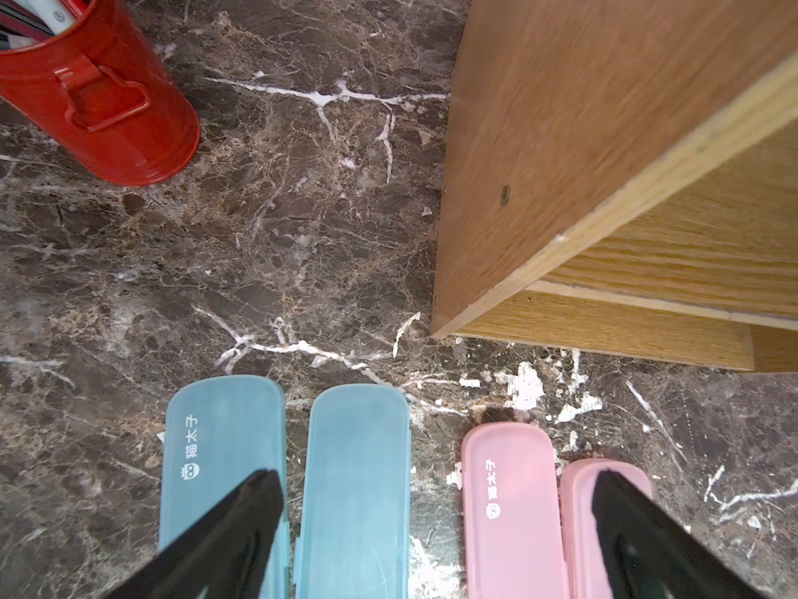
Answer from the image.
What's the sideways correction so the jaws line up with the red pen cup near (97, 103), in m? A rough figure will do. 0.21 metres to the left
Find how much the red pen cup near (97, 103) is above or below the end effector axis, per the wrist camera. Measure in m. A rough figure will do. 0.10 metres up
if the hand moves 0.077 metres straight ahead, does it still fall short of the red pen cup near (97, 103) Yep
